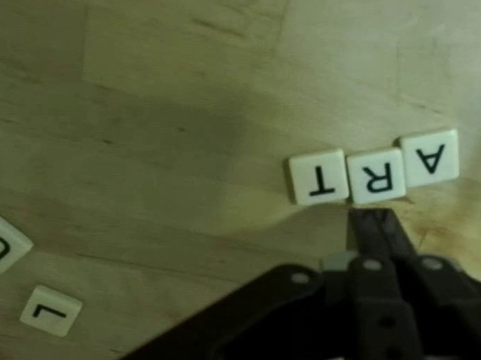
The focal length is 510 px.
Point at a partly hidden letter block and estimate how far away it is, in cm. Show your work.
Location: (52, 309)
Opposite edges: (28, 302), (74, 320)
Size in pixels = √((74 − 28)² + (320 − 302)²) = 49 px
Actual size ≈ 1.8 cm
Distance from the camera = focal length × actual size ÷ size in pixels = 510 × 1.8 ÷ 49 = 18.7 cm
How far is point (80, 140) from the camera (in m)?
0.17
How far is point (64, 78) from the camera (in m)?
0.16
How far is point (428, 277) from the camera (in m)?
0.12
